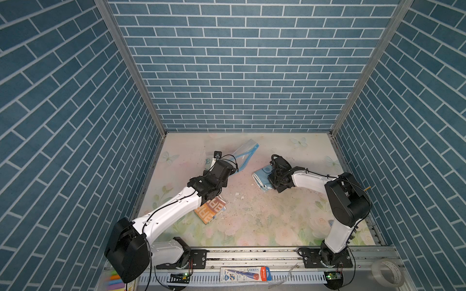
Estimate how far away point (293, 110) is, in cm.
113.3
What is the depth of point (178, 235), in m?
0.819
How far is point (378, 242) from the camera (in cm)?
82.5
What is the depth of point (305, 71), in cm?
93.7
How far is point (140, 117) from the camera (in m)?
1.000
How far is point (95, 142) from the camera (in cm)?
68.5
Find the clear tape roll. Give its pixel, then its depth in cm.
(388, 272), 73.3 cm
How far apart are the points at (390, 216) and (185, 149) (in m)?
1.130
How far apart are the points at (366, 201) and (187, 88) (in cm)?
97.1
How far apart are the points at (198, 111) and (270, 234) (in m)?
0.812
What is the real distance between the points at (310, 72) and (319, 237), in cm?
81.7
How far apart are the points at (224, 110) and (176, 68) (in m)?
0.356
